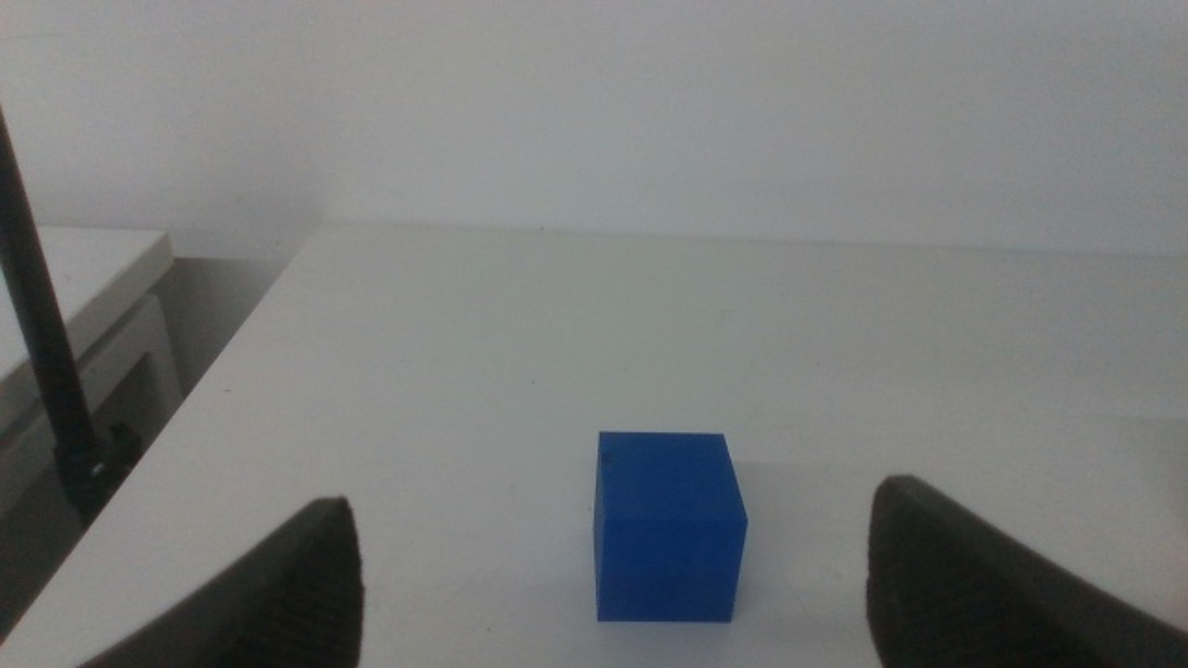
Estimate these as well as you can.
Verify: width of the blue cube at (x=669, y=526) > 3in?
[A] Yes [B] No
Answer: B
I'd like to know which is nearer the camera: the dark thin pole at (x=49, y=344) or the blue cube at (x=669, y=526).
[A] the dark thin pole [B] the blue cube
Answer: B
